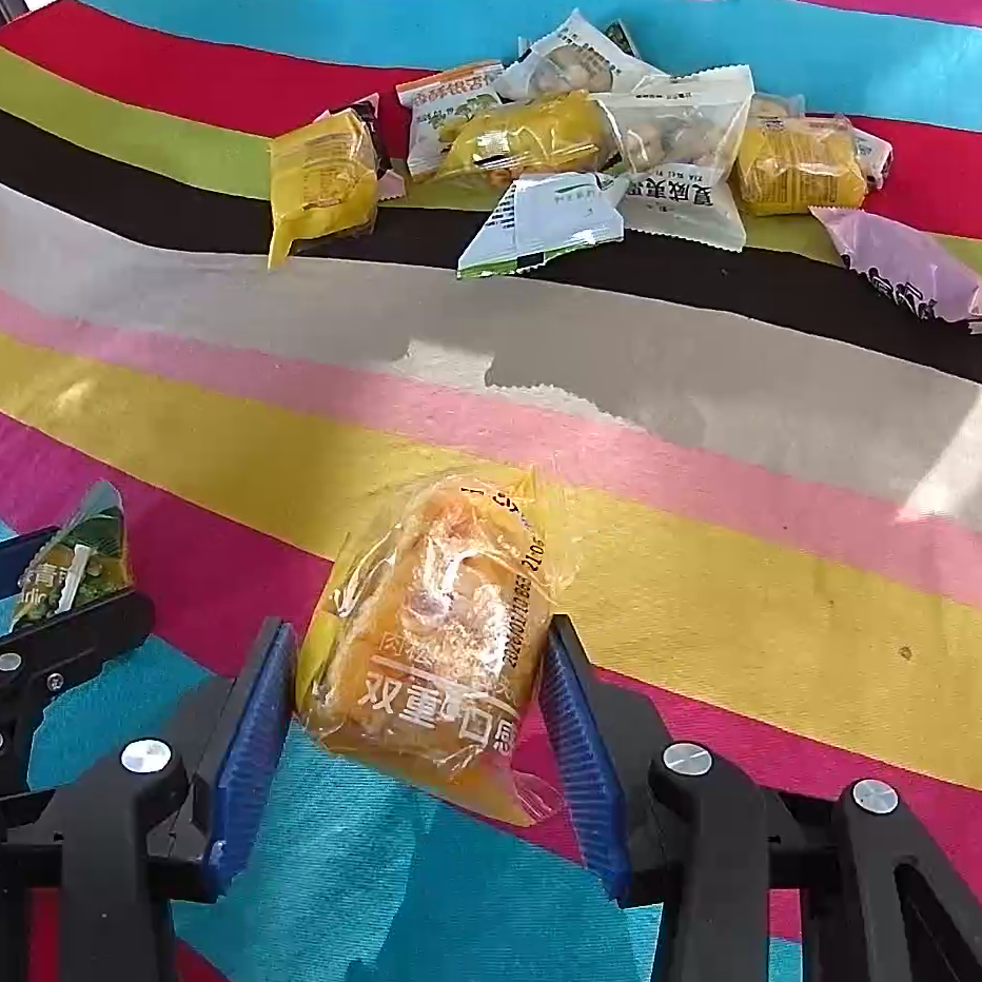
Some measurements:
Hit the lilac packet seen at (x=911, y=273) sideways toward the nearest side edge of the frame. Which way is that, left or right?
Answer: right
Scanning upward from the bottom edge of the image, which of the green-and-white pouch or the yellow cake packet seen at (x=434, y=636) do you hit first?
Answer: the yellow cake packet
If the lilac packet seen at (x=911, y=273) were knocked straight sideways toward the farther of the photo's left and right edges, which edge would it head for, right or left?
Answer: left
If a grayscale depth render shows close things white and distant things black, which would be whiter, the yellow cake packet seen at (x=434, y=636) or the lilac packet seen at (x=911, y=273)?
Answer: the yellow cake packet
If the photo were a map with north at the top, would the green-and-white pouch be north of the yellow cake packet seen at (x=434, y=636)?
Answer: yes
